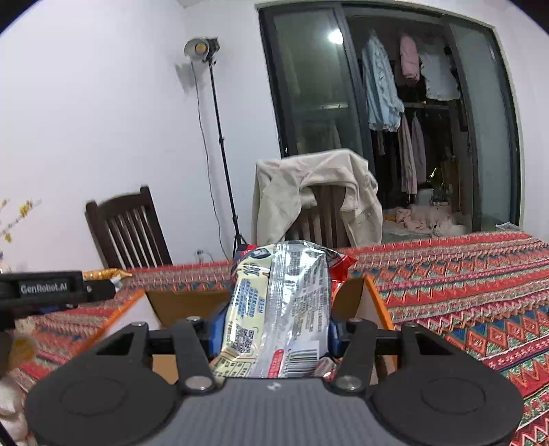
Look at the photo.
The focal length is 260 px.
The spot at pixel column 304, row 172 has a depth from the camera of 1036 mm.
In camera coordinates, the spot at pixel column 303, row 51 has a depth of 1538 mm.
From the look of it, the spot at pixel column 296, row 351 is 102 mm from the camera.
The spot at pixel column 162, row 46 appears at a camera distance of 1133 mm.
Between the spot at pixel column 390, row 97 and the spot at pixel column 354, row 82, the one that comes first in depth is the spot at pixel column 354, row 82.
